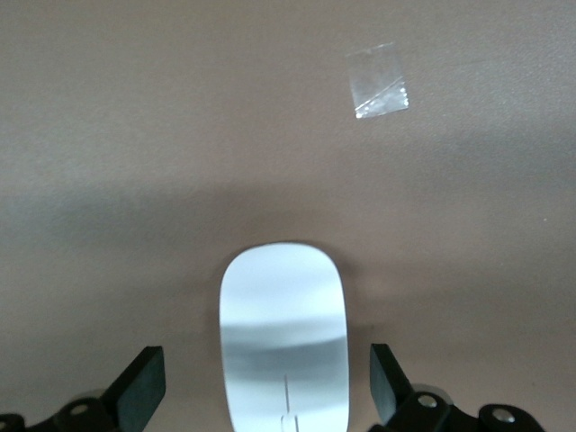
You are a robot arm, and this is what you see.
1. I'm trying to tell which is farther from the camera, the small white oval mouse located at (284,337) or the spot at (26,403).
the spot at (26,403)
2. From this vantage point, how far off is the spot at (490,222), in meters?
approx. 0.168 meters
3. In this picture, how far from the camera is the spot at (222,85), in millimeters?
approx. 160 millimeters
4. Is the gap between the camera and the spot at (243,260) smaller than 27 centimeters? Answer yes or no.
yes
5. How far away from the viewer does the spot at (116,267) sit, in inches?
approx. 6.9 inches
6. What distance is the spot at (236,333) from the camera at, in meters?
approx. 0.165 meters
